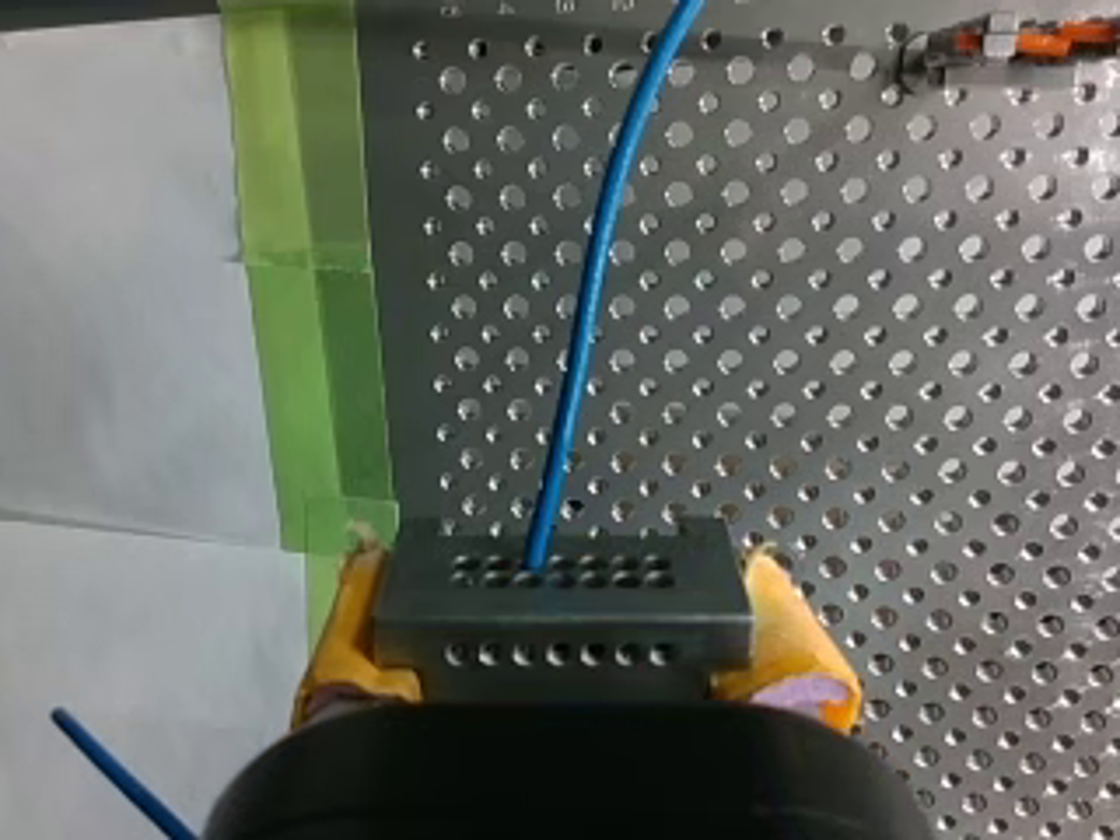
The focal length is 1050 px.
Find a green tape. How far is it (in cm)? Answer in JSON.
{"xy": [288, 43], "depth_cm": 37.8}
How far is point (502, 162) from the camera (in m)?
0.378
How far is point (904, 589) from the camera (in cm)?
40.3
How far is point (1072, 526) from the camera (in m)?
0.389
